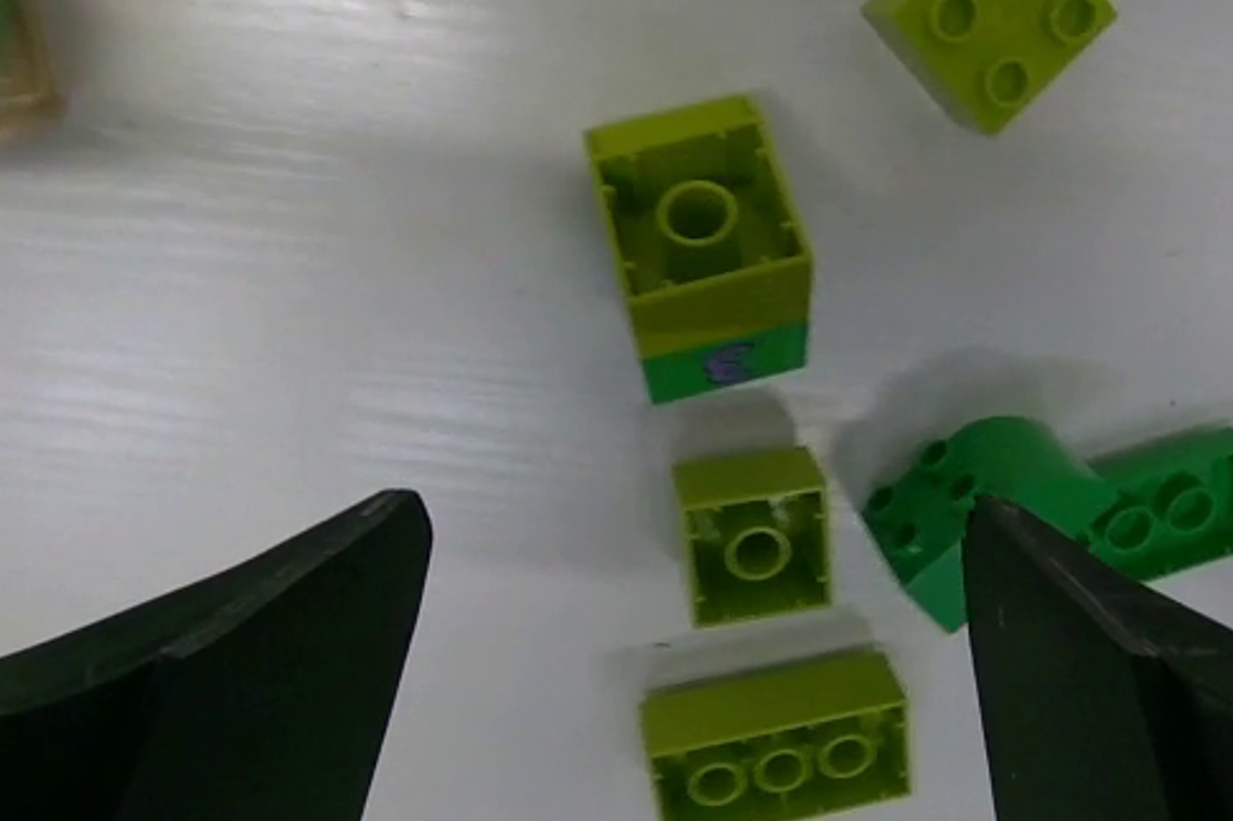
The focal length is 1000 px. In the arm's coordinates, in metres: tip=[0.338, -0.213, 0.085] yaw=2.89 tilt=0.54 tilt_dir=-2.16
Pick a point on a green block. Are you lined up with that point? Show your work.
Green block: pixel (995, 6)
Where the gripper would land: (623, 364)
Error right in the picture ~ 0.066 m
Error up in the picture ~ 0.073 m
Picture right, in the arm's axes = (cos(yaw), sin(yaw)) = (cos(2.89), sin(2.89)) = (-0.969, 0.249)
Picture up, in the arm's axes = (-sin(yaw), cos(yaw)) = (-0.249, -0.969)
Move = error right * picture right + error up * picture up = 0.066 * (-0.969, 0.249) + 0.073 * (-0.249, -0.969) = (-0.082, -0.054) m
Target = tip + move = (0.338, -0.213) + (-0.082, -0.054) = (0.256, -0.267) m
Distance to move = sqrt((-0.082)**2 + (-0.054)**2) = 0.098 m
Lined up (within 0.02 m)? 0.098 >= 0.02, so no
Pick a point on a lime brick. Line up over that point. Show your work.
Lime brick: pixel (751, 507)
Where the gripper would land: (623, 364)
Error right in the picture ~ 0.025 m
Error up in the picture ~ -0.029 m
Picture right, in the arm's axes = (cos(yaw), sin(yaw)) = (cos(2.89), sin(2.89)) = (-0.969, 0.249)
Picture up, in the arm's axes = (-sin(yaw), cos(yaw)) = (-0.249, -0.969)
Move = error right * picture right + error up * picture up = 0.025 * (-0.969, 0.249) + (-0.029) * (-0.249, -0.969) = (-0.017, 0.034) m
Target = tip + move = (0.338, -0.213) + (-0.017, 0.034) = (0.321, -0.179) m
Distance to move = sqrt((-0.017)**2 + 0.034**2) = 0.038 m
Already lined up (within 0.02 m)? 0.038 >= 0.02, so no
